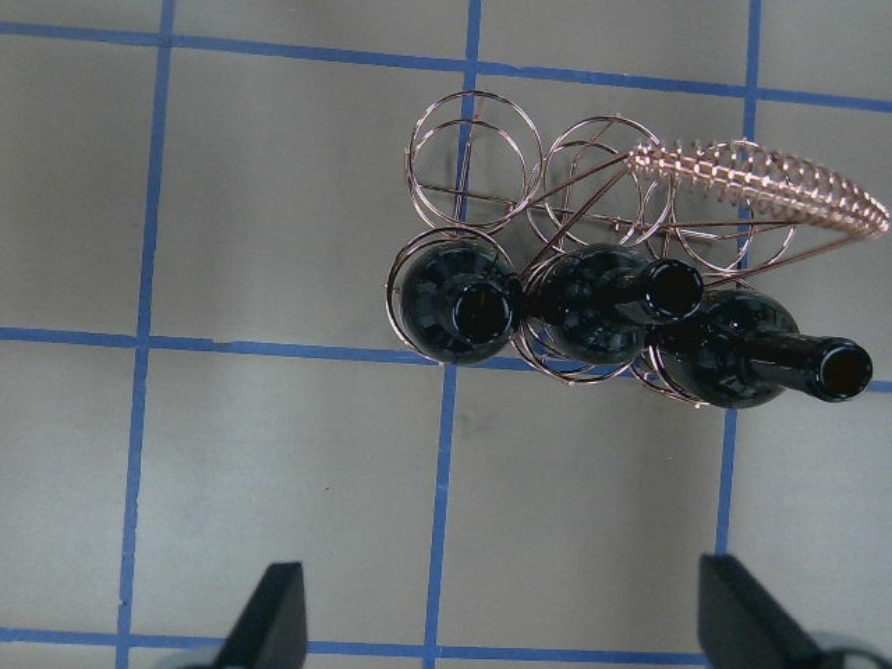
To bring the tool in line with the bottles at (612, 298), nudge it right.
To bring the tool in line with the coil handle at (758, 183), nudge it right.
For the arm to point straight at the bottles at (612, 298), its up/down shift in the gripper's own frame is 61 mm up.
Counting only the direction the gripper points, the bottles at (612, 298) is ahead of the jaw tips by 174 mm.
From the hand camera's perspective, the coil handle at (758, 183) is offset from the gripper centerline by 103 mm up.
